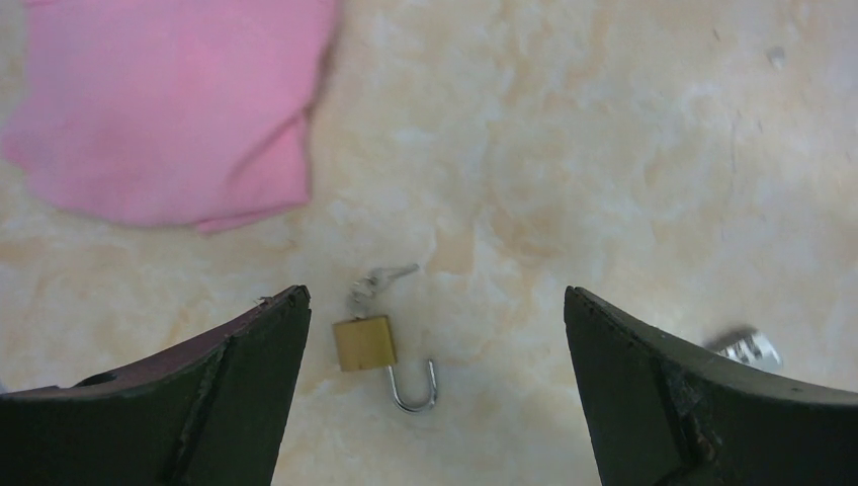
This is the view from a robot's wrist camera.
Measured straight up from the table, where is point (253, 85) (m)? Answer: 0.036 metres
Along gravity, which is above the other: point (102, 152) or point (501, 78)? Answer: point (102, 152)
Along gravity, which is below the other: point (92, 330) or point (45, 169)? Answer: point (92, 330)
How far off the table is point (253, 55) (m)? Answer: 0.037 metres
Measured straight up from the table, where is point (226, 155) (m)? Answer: 0.034 metres
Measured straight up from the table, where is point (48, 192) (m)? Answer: 0.032 metres
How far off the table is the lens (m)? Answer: 0.264 metres
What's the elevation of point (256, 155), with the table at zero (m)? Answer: 0.030 metres
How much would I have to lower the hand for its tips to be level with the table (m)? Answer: 0.120 metres
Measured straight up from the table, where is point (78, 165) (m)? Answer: 0.036 metres
